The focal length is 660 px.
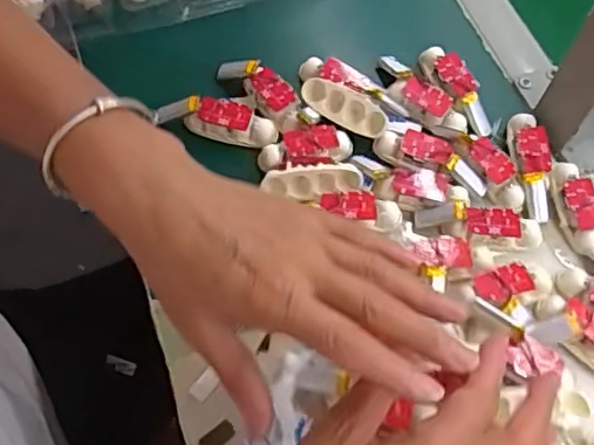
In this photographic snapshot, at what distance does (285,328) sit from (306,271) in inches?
1.09

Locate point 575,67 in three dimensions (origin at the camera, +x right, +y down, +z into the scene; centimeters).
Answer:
(18.5, -10.3, 41.8)

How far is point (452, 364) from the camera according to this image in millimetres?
305

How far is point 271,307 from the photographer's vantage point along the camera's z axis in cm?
30.4

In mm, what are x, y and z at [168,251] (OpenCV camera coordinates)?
(-60, 13, 319)

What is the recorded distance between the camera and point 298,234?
1.067 ft

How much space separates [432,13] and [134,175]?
0.306 meters

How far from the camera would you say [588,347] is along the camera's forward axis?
0.398 metres

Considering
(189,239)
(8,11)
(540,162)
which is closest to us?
(189,239)

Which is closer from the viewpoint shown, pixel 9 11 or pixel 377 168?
pixel 9 11

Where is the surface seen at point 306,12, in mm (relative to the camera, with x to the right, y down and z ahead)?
(8, -169, 517)

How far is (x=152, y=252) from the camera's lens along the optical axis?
322 mm

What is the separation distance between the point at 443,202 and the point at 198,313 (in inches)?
7.62

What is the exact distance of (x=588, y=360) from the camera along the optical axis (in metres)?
0.402

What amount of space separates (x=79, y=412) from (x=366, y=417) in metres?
0.330

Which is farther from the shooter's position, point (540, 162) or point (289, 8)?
point (289, 8)

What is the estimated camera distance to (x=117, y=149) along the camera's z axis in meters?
0.333

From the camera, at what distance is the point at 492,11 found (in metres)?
0.537

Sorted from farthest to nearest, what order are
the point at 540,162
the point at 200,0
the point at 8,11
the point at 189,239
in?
the point at 200,0 > the point at 540,162 > the point at 8,11 > the point at 189,239

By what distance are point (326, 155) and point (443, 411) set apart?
19.4 centimetres

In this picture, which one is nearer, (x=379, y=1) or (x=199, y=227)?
(x=199, y=227)

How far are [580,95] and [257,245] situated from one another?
254 mm

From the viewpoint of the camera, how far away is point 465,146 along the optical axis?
17.69 inches
